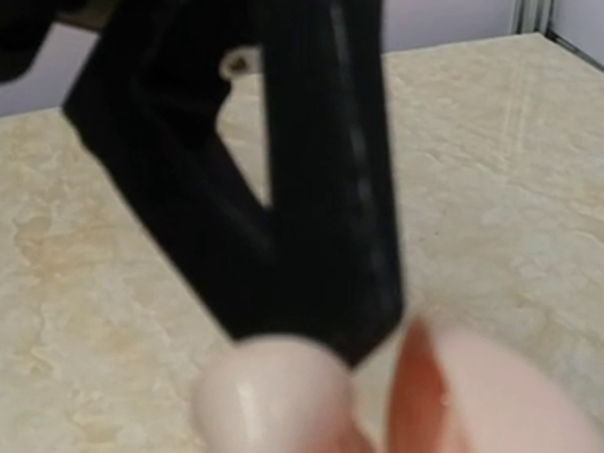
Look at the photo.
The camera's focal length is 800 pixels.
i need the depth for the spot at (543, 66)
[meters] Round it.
I'd say 0.80 m.
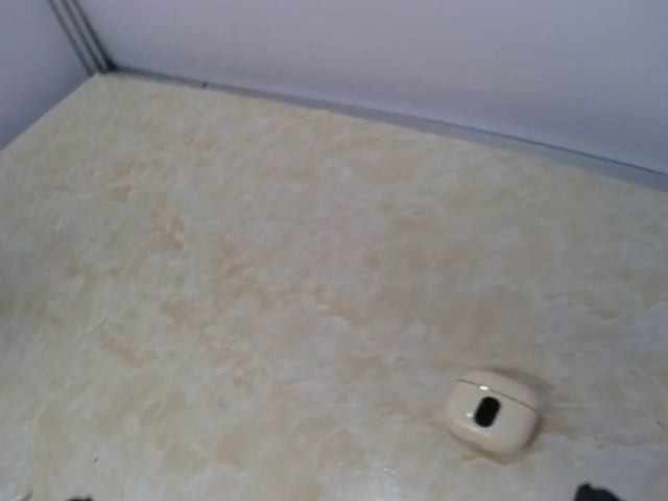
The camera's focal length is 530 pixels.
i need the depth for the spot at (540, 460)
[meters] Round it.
I'd say 0.29 m.
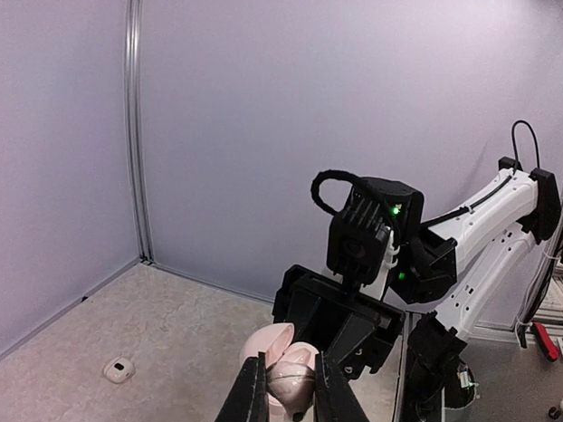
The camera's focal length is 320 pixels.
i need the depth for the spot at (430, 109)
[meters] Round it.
I'd say 0.53 m.
